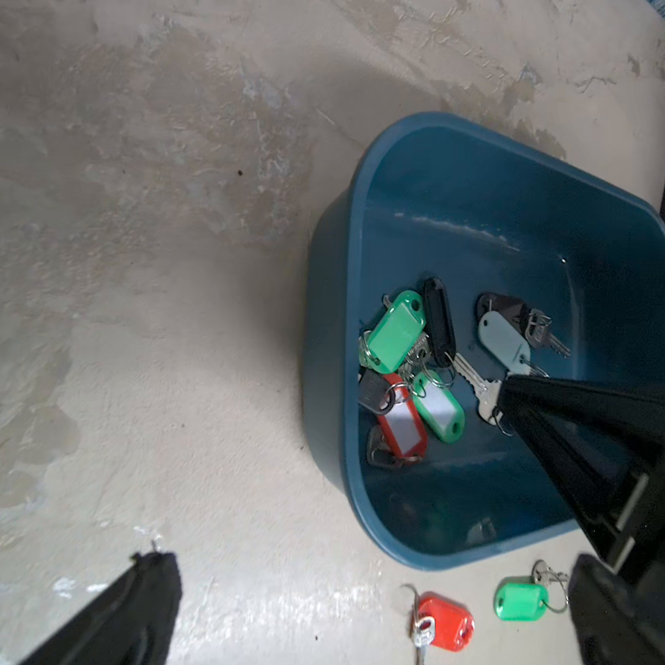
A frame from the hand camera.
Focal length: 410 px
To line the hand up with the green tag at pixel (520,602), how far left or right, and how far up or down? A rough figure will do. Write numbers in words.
right: four inches; down: seven inches

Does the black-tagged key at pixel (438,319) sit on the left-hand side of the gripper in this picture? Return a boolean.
false

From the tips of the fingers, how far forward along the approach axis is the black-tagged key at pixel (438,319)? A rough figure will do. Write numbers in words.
six inches

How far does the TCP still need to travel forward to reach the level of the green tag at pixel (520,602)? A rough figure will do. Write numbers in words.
four inches

